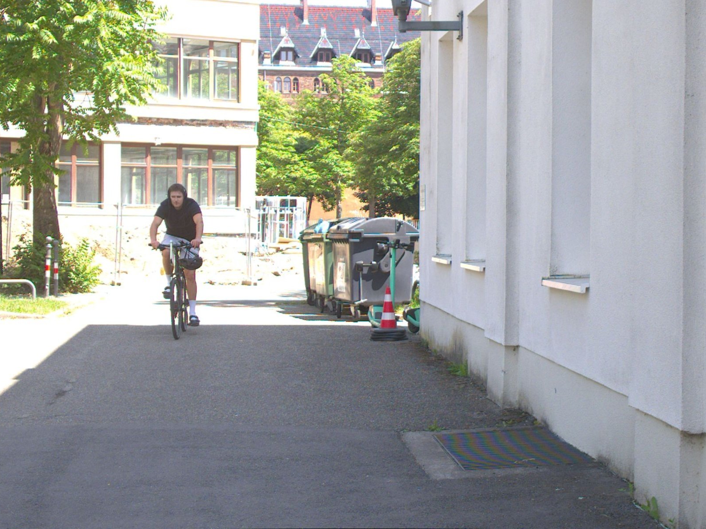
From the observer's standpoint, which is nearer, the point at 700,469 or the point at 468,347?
the point at 700,469

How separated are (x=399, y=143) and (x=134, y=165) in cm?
1680

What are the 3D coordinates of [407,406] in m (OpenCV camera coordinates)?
(0.42, 1.10, 11.78)

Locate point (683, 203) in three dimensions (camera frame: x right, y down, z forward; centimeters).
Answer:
(149, -27, 684)

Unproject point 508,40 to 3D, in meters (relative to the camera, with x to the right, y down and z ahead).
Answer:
(1.20, -1.71, 11.59)

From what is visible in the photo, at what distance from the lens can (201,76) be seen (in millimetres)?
65446

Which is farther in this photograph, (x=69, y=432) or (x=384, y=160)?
(x=384, y=160)

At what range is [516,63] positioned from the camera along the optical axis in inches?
437

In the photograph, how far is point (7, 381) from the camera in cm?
1356

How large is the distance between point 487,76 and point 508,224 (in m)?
2.68

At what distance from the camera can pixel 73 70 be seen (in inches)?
1029

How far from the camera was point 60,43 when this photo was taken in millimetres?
31377

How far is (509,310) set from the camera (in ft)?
37.5

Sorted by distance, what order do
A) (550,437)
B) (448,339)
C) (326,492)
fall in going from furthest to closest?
(448,339) > (550,437) > (326,492)

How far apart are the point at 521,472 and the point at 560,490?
2.28 feet

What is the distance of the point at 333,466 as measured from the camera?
360 inches

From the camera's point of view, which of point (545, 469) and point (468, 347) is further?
point (468, 347)

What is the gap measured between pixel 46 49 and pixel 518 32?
16.3 meters

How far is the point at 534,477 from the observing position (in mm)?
8567

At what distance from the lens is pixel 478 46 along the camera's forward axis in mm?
13720

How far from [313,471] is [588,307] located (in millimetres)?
1935

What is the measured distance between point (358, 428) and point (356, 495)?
252 cm

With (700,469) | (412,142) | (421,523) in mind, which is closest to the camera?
(700,469)
